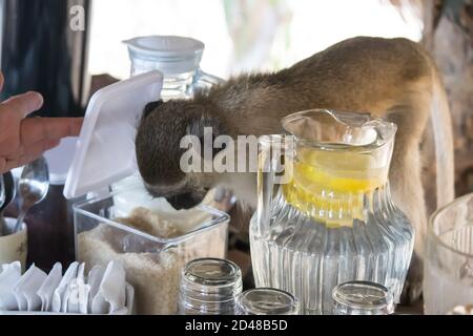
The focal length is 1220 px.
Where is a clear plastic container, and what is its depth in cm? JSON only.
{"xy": [148, 247], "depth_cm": 119.8}
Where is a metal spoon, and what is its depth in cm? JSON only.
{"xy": [32, 187], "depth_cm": 128.4}
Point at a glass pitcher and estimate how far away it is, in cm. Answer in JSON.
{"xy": [328, 209], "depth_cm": 107.5}
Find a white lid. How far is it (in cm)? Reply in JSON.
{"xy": [110, 134], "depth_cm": 124.0}
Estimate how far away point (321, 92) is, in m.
1.470
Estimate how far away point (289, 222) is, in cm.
109.6
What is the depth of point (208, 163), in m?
1.334
